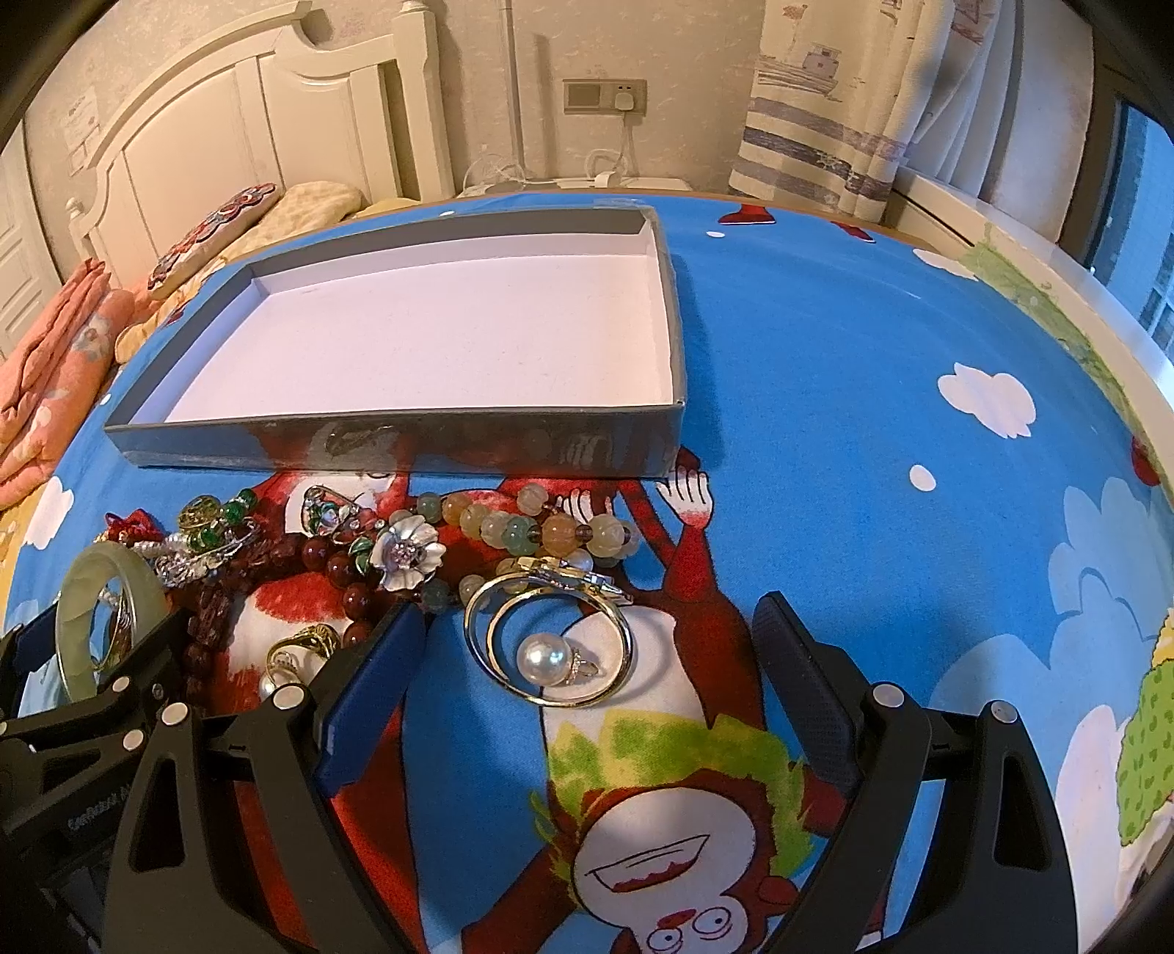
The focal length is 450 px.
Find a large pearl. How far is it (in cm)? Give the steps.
Pixel: (543, 660)
Edges: (516, 660), (572, 660)
Apparent size = 572 - 516 = 56 px
True size ~ 1.3 cm
Depth = focal length * true size / apparent size = 450 * 1.3 / 56 = 10.4 cm
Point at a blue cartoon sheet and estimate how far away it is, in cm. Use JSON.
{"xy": [843, 366], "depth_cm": 18.1}
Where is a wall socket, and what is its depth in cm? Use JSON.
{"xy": [604, 96], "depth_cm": 69.6}
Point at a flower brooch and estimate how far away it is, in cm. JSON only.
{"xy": [408, 551], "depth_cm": 10.8}
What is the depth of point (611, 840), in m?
0.08
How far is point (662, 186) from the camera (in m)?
0.80
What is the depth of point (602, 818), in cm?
8.6
